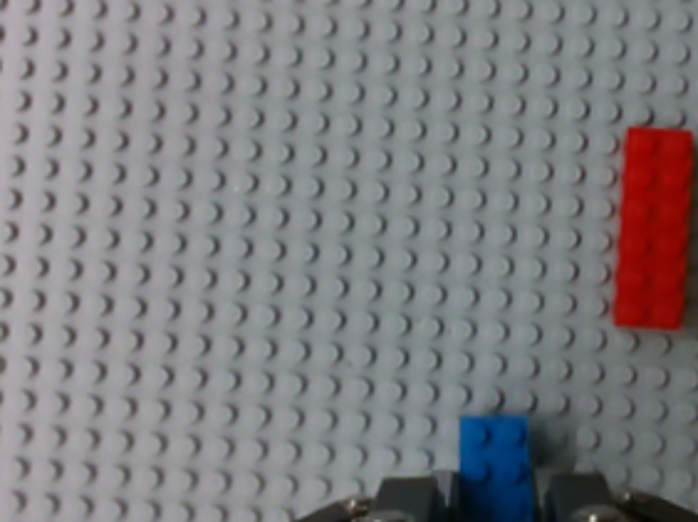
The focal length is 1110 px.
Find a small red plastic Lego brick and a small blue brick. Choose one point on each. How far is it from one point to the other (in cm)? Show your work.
Small red plastic Lego brick: pixel (659, 147), depth ≈ 26.4 cm
Small blue brick: pixel (493, 436), depth ≈ 24.8 cm
Difference in the image plane ≈ 7.6 cm
Depth difference = 26.4 - 24.8 = 1.6 cm
Distance = sqrt(difference in the image plane^2 + depth difference^2) = sqrt(7.6^2 + 1.6^2) = 7.8 cm
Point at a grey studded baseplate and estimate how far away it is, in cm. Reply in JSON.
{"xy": [179, 105], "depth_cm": 27.1}
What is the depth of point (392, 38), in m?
0.27
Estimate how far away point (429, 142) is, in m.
0.27
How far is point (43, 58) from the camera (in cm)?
27.2
